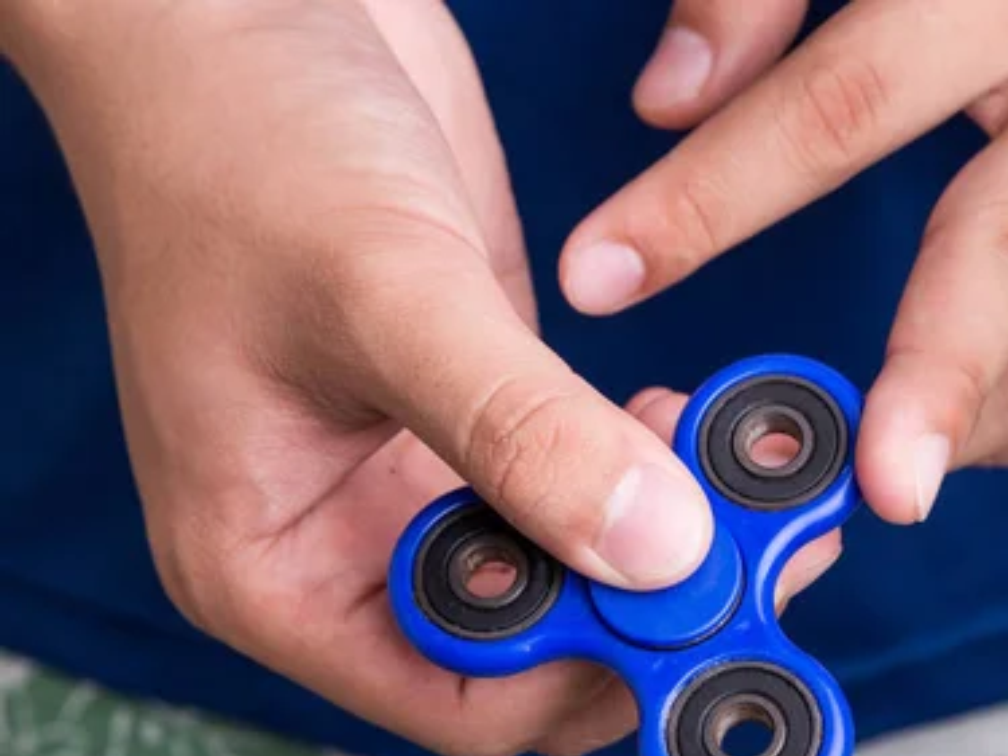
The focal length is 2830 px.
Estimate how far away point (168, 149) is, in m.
0.43
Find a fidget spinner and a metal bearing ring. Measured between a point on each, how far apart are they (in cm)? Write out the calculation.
Fidget spinner: pixel (692, 630), depth: about 41.7 cm
Metal bearing ring: pixel (762, 423), depth: about 43.0 cm
Difference across the image: about 3.3 cm
Depth difference = 43.0 - 41.7 = 1.3 cm
Straight-line distance = sqrt(difference across the image^2 + depth difference^2) = sqrt(3.3^2 + 1.3^2) = 3.5 cm
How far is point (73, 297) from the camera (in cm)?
48.8
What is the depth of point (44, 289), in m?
0.49
